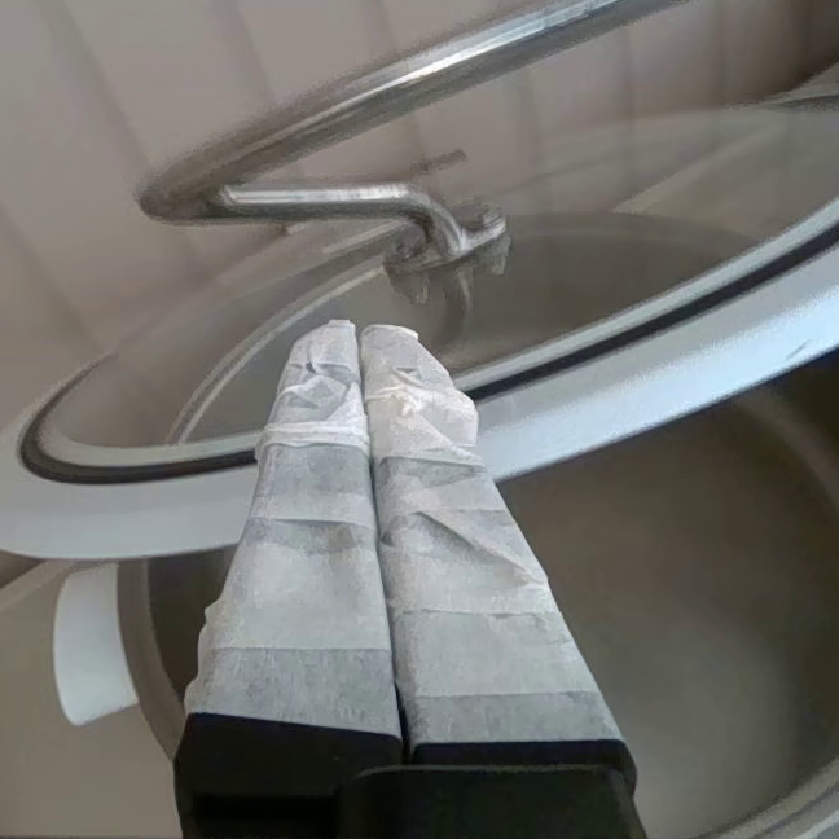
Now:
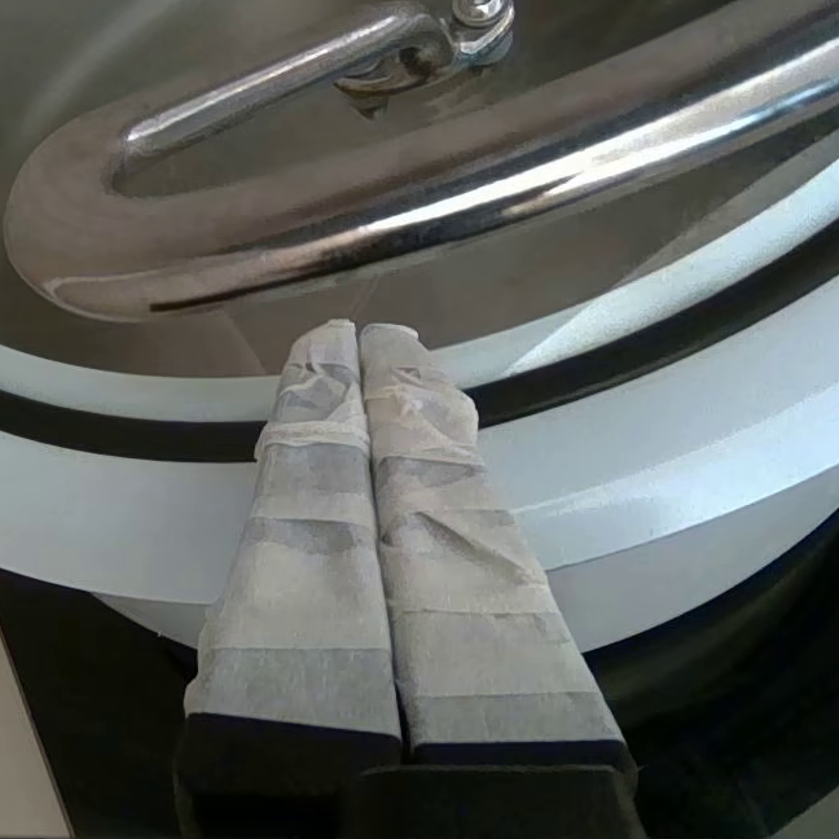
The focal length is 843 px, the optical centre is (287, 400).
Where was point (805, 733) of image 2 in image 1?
out of view
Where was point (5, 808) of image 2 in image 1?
out of view
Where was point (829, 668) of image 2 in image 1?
out of view
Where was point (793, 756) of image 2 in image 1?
out of view
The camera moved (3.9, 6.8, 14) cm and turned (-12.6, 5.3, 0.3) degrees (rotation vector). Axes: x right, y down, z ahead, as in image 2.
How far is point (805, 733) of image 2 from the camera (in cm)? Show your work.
Same point in image 1: out of view, so can't triangulate
Estimated depth ≈ 18.8 cm
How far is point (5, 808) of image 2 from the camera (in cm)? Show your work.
Same point in image 1: out of view, so can't triangulate
Estimated depth ≈ 22.9 cm
